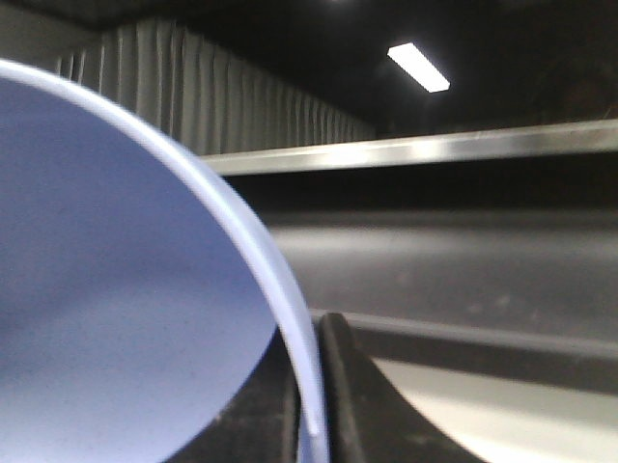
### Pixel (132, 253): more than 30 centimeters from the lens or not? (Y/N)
N.

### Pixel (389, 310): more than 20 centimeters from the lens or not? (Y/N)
Y.

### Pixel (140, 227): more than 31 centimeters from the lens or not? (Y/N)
N.

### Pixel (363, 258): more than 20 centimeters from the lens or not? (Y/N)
Y.

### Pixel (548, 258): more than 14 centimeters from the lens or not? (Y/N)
Y.

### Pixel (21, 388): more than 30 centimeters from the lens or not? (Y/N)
N.

